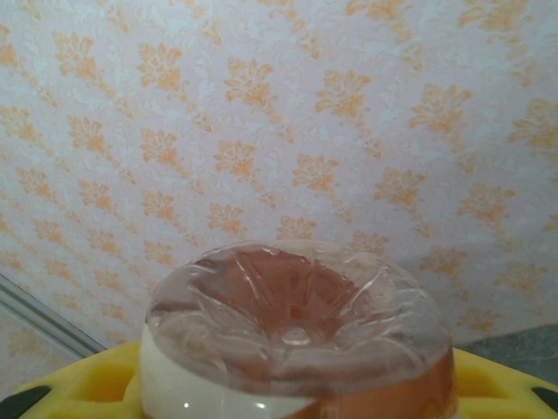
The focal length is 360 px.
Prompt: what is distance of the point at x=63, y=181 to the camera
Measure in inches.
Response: 19.8 inches.

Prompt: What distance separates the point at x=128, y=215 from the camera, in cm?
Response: 51.7 centimetres.

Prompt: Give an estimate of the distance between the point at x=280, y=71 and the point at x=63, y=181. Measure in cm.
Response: 34.9 centimetres.

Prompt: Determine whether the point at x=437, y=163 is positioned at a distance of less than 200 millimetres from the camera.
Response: No.

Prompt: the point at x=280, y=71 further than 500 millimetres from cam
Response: No.

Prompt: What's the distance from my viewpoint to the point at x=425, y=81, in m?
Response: 0.327 metres.

